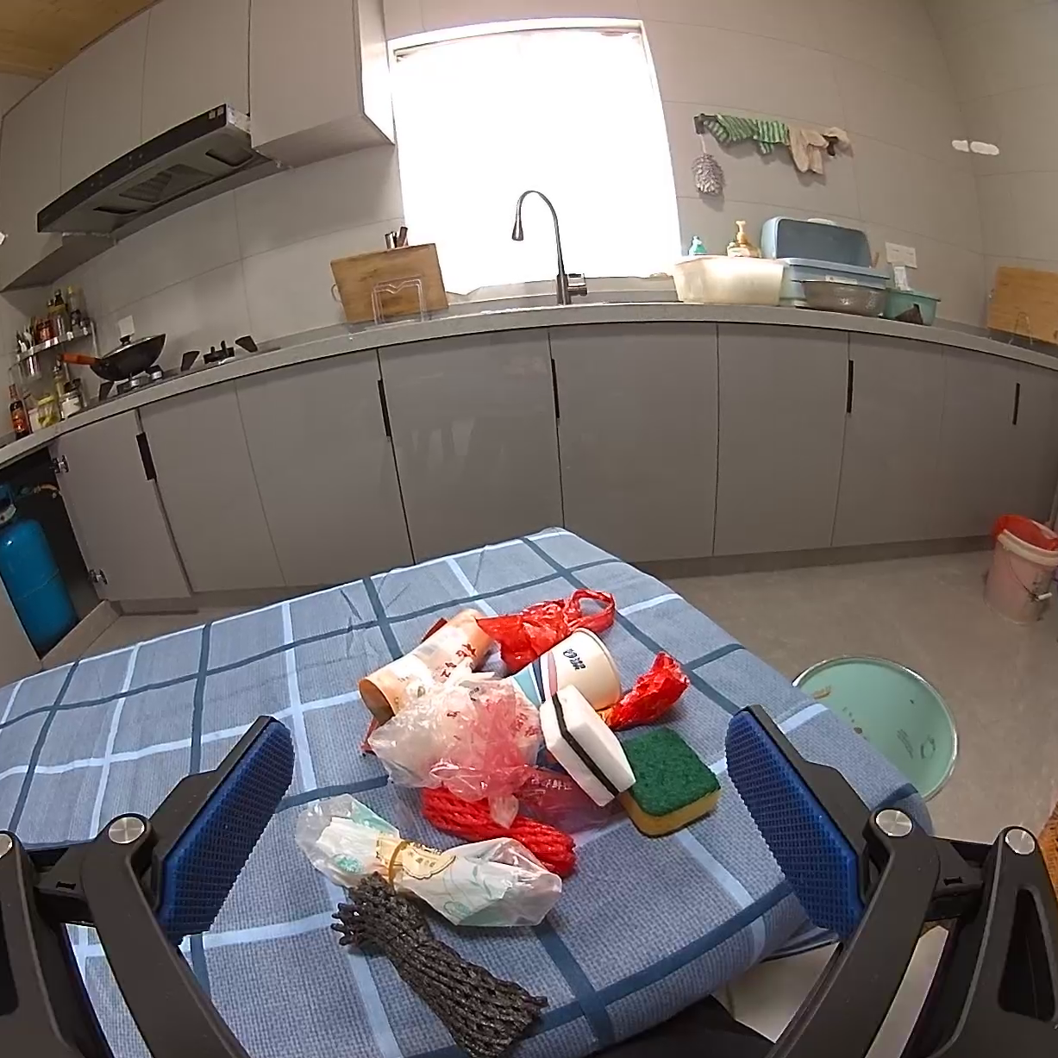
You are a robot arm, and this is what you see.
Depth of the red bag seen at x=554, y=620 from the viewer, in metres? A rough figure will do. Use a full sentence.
The red bag seen at x=554, y=620 sits 0.47 metres from the camera.
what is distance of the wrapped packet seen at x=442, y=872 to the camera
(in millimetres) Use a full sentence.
The wrapped packet seen at x=442, y=872 appears at a camera distance of 233 millimetres.
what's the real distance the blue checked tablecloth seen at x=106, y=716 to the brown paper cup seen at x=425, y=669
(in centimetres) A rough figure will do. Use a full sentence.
Going straight from the blue checked tablecloth seen at x=106, y=716 to the brown paper cup seen at x=425, y=669 covers 36 centimetres.
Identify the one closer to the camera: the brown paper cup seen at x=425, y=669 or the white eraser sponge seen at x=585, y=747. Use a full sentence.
Between the brown paper cup seen at x=425, y=669 and the white eraser sponge seen at x=585, y=747, the one more in the foreground is the white eraser sponge.
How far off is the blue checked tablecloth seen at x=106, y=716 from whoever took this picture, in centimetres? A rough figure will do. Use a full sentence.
The estimated depth of the blue checked tablecloth seen at x=106, y=716 from the camera is 43 centimetres.
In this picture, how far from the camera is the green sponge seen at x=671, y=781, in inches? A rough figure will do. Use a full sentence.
From where the picture was taken, the green sponge seen at x=671, y=781 is about 12 inches away.
